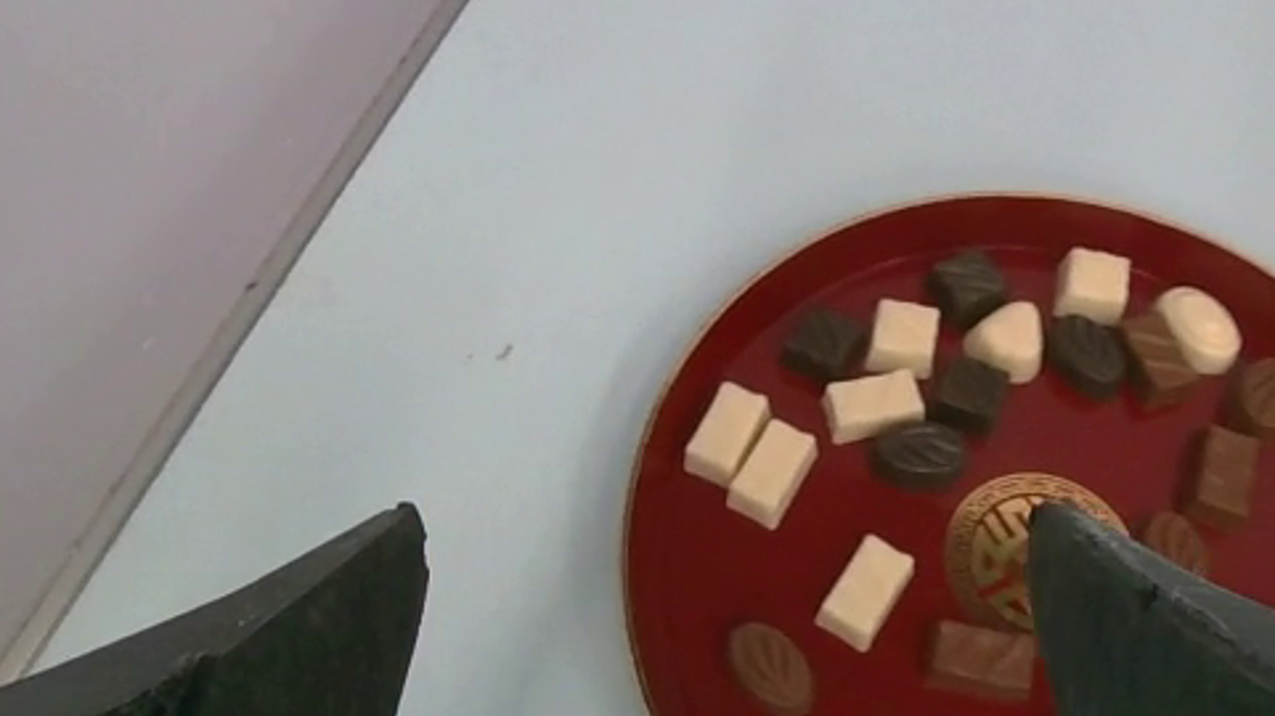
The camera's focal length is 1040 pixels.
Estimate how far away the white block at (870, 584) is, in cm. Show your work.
Actual size ≈ 3.6 cm
Endpoints: (839, 636), (893, 547)
Size in the image = sqrt((893 - 839)^2 + (636 - 547)^2) = 104 px
Depth = focal length * actual size / size in the image = 1040 * 3.6 / 104 = 36.0 cm
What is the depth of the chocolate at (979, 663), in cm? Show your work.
Actual size ≈ 2.1 cm
Endpoints: (975, 693), (985, 630)
Size in the image = sqrt((985 - 975)^2 + (693 - 630)^2) = 64 px
Depth = focal length * actual size / size in the image = 1040 * 2.1 / 64 = 34.1 cm
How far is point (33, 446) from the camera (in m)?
0.395
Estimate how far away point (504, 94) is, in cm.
48.6
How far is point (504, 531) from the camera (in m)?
0.388
